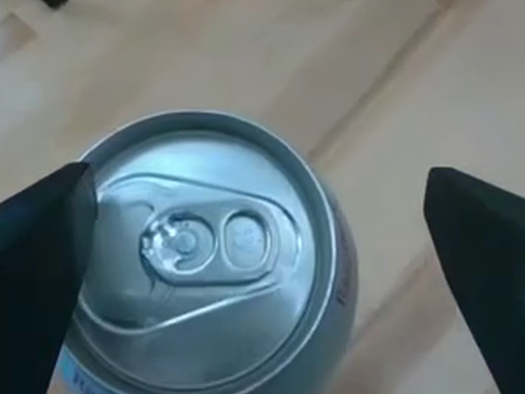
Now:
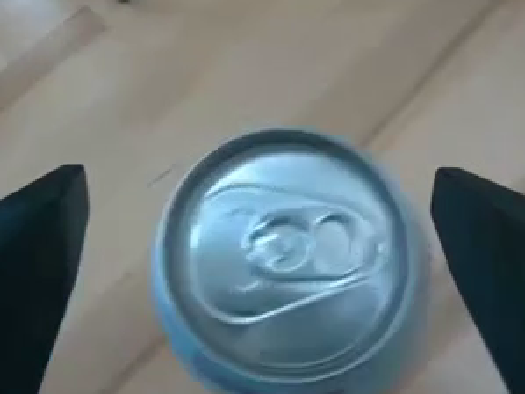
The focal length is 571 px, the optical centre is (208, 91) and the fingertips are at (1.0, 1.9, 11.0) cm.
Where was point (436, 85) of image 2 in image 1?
[388, 90]
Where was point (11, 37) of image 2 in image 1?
out of view
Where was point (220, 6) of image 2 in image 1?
[159, 12]
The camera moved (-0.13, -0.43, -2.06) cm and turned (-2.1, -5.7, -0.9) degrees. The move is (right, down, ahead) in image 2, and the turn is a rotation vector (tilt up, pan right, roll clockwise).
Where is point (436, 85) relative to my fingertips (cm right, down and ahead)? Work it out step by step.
Match in image 1: (388, 90)
Lens distortion: small
Corrected for the turn = (388, 90) rotated by (2.1, 5.7, 0.9) degrees = (453, 72)
Shift in x = 453 − 436 = 17 px
Pixels from centre = 453 − 208 = 245 px
Depth = (focal length × move right − pixels from centre × move ahead) ÷ shift = (571 × (-0.13) − 245 × (-2.06)) ÷ 17 = (-74.23 − (-504.7)) ÷ 17 = 430.47 ÷ 17 = 25.3 cm
Right of the camera = (x − centre x) × depth ÷ focal length = (436 − 208) × 25.3 ÷ 571 = 10.1 cm
Down from the camera = (y − centre y) × depth ÷ focal length = (85 − 91) × 25.3 ÷ 571 = -0.3 cm
From the fingertips = (right, down, depth) − fingertips = (10.1, -0.3, 25.3) − (1.0, 1.9, 11.0) = (9.1, -2.2, 14.3) cm
Between the fingers? no
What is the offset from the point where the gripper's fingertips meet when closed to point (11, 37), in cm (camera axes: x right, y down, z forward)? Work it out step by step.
Match in image 1: out of view, so can't triangulate
Depth by eye ≈ 31.5 cm
Right of the camera = (x − centre x) × depth ÷ focal length = (11 − 208) × 31.5 ÷ 571 = -10.9 cm
Down from the camera = (y − centre y) × depth ÷ focal length = (37 − 91) × 31.5 ÷ 571 = -3.0 cm
From the fingertips = (right, down, depth) − fingertips = (-10.9, -3.0, 31.5) − (1.0, 1.9, 11.0) = (-11.9, -4.9, 20.5) cm
Between the fingers? no
